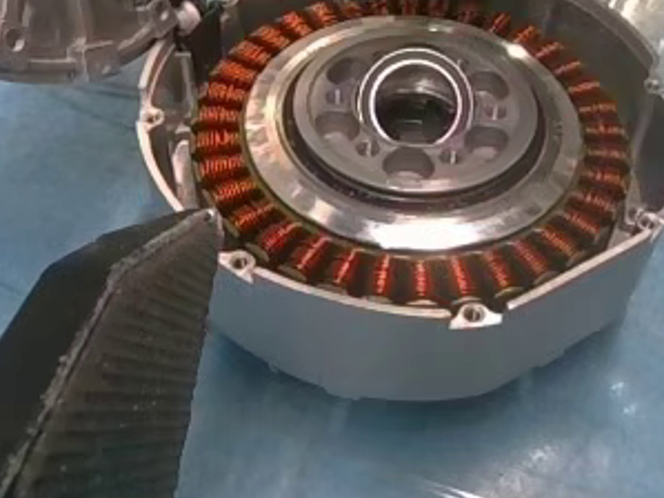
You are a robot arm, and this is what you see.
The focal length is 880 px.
Could you estimate how far point [560, 419] is from the camera? (Unit: metres)
0.142 m
From where the camera stands, is point [527, 14] or point [571, 170] closer?
Point [571, 170]
Please give distance of point [527, 14] from point [136, 45]. (Unit: metres)
0.071 m
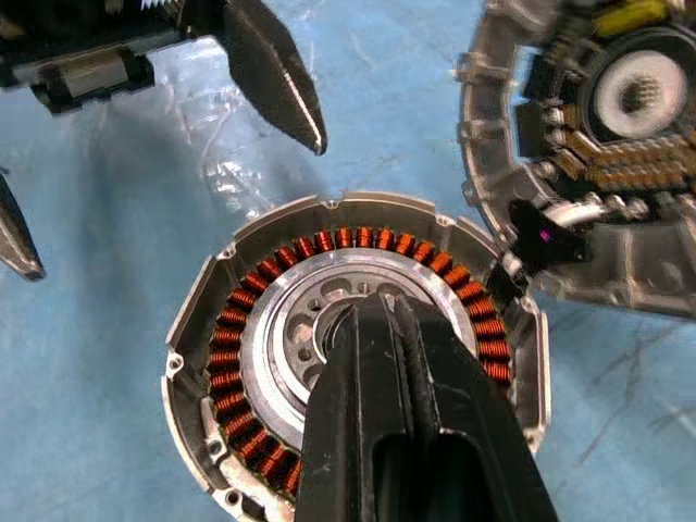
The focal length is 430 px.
Could you estimate how far point [26, 370] is from the camera? (Unit: metres)
0.141 m
From where the camera stands, is point [614, 154] or point [382, 64] closer?
Point [614, 154]
Please give distance of point [361, 27] from point [499, 333]. (Unit: metres)
0.217 m
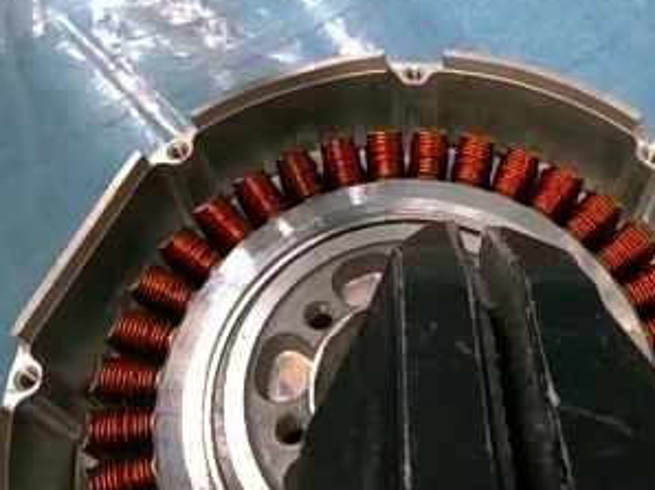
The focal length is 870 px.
Could you estimate how far point [401, 332] is from the camera? (Unit: metres)
0.071 m
From where the camera stands, is point [568, 365] or point [513, 49] closer?
Point [568, 365]
Please give distance of point [401, 332] from point [497, 374]. (Unit: metres)
0.008 m
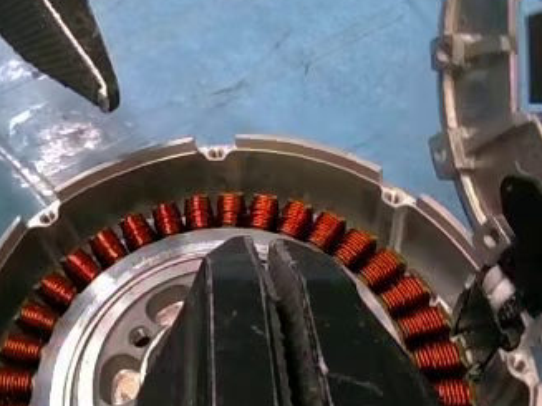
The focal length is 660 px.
Could you estimate how far point [203, 357] is from the camera? (Unit: metres)
0.066 m
From where the camera stands, is point [271, 67] or point [410, 231] closer?
Point [410, 231]
Please give distance of point [203, 357] from point [469, 130]. (Unit: metres)
0.060 m
